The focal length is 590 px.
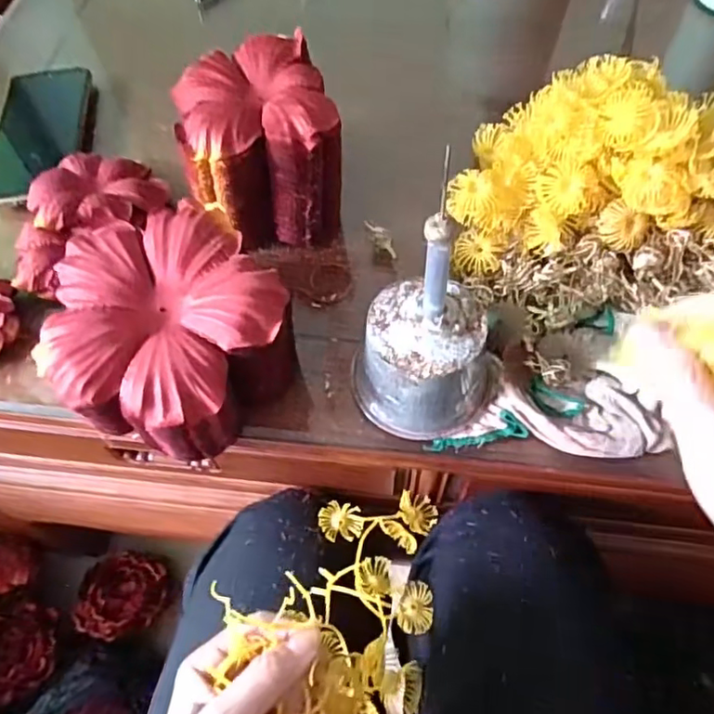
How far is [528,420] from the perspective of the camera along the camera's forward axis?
0.360m

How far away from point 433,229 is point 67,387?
0.207 meters

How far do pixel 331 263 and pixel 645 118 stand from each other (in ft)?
0.729

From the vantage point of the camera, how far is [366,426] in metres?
0.375

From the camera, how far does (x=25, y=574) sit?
2.352 feet

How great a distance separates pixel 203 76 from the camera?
0.400 m

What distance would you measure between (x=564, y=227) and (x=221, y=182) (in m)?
0.233

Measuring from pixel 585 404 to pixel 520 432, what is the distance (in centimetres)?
4.4

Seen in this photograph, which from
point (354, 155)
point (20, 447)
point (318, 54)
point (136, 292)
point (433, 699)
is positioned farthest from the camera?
point (354, 155)

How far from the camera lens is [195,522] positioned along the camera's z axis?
590 millimetres

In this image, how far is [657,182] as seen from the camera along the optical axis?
1.184ft

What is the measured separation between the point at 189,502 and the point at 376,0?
0.635m

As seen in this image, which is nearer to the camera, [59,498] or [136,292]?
[136,292]

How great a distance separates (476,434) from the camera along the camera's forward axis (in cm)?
37.0

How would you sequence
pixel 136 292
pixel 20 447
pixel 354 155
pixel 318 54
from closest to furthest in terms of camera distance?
pixel 136 292 < pixel 20 447 < pixel 318 54 < pixel 354 155

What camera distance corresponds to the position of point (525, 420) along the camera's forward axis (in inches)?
14.16

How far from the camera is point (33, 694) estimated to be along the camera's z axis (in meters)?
0.695

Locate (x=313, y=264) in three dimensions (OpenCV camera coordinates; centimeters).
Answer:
(-3.2, -6.9, 43.7)

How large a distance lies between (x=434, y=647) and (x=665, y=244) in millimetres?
311

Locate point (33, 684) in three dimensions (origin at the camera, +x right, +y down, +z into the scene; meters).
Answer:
(-0.387, 0.393, 0.697)

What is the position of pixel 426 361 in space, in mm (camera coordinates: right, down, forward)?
(38, 3, 323)

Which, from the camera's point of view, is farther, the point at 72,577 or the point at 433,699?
the point at 72,577

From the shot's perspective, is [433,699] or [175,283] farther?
[433,699]
